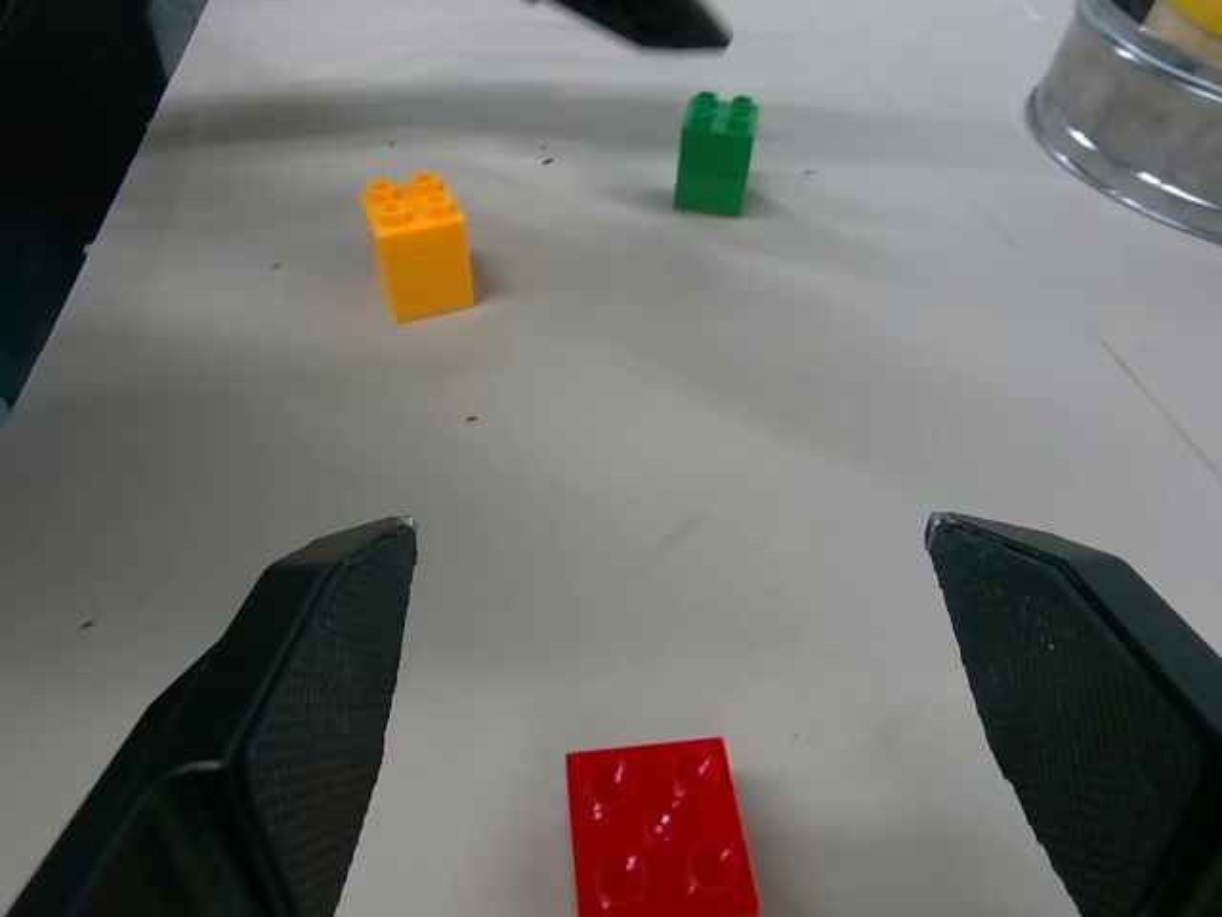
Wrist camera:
Between the green cube located at 718,128 and the red cube located at 659,845, the more distant from the lens is the green cube.
The real-world width of the green cube located at 718,128 is close to one inch.
The object referred to as the green cube located at 718,128 is roughly two inches long.
